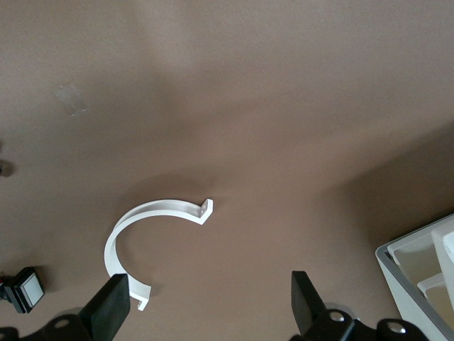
Question: The curved white plastic clip at 138,214 and the spot at pixel 163,27: distance, in m? Use a full sentence.
Answer: The distance of the curved white plastic clip at 138,214 from the spot at pixel 163,27 is about 0.214 m.

Question: Which is farther out, the spot at pixel 59,28 or the curved white plastic clip at 138,214? Use a full sentence.
Answer: Looking at the spot at pixel 59,28 and the curved white plastic clip at 138,214, the one further back is the curved white plastic clip at 138,214.

Question: The spot at pixel 106,276 nearer to the lens than the spot at pixel 177,104? Answer yes or no.
Answer: No

Question: what depth is the spot at pixel 155,269 at
(in m) Use a full sentence.
Answer: In this image, the depth of the spot at pixel 155,269 is roughly 0.397 m.

Question: Does the spot at pixel 163,27 appear closer to the camera than the spot at pixel 178,214 in this picture? Answer yes or no.
Answer: Yes

Question: how far the spot at pixel 155,269 from the spot at pixel 59,28
(in m) Use a full sentence.
Answer: The estimated distance from the spot at pixel 59,28 to the spot at pixel 155,269 is 0.315 m.

